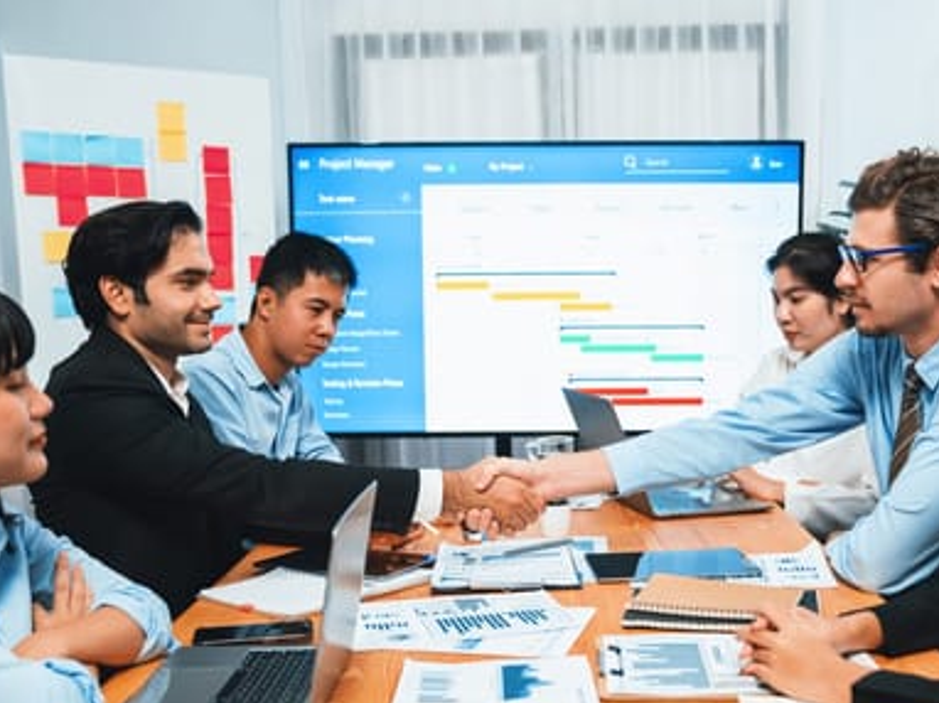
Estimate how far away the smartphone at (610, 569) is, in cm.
177.2
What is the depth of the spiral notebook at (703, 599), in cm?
147.9
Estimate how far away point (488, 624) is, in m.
1.482
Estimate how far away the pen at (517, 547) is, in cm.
191.9
